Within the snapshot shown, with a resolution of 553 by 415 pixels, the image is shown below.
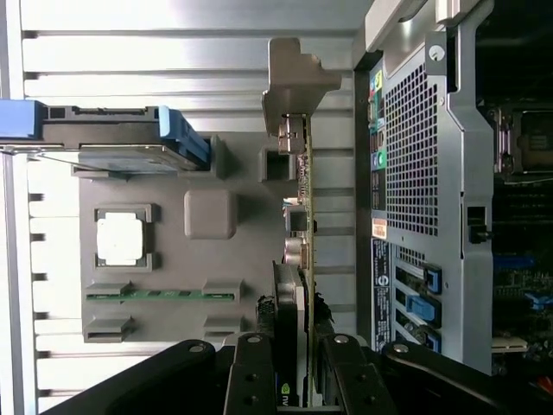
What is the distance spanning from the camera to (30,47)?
33.5 centimetres

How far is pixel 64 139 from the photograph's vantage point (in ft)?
0.603

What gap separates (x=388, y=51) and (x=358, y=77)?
0.049 m

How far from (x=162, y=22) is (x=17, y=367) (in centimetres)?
37.9

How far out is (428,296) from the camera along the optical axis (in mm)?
215

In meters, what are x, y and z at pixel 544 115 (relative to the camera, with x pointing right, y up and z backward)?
(0.261, 0.093, -0.326)

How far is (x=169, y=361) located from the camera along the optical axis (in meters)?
0.091

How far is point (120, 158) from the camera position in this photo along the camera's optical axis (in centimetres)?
22.3

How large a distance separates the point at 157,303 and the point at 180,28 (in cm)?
27.4

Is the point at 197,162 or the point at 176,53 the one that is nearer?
the point at 197,162

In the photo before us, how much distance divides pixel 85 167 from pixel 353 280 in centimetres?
26.9

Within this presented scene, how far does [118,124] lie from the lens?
0.605 feet

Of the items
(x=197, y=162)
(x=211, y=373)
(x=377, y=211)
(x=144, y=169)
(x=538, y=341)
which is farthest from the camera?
(x=538, y=341)

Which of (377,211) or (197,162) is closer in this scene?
(197,162)

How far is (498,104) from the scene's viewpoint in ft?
1.069

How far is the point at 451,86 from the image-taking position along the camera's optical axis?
0.193m

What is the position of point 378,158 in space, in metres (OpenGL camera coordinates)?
(0.093, 0.048, -0.308)

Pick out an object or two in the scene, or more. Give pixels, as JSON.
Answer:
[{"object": "gpu", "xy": [298, 250]}]
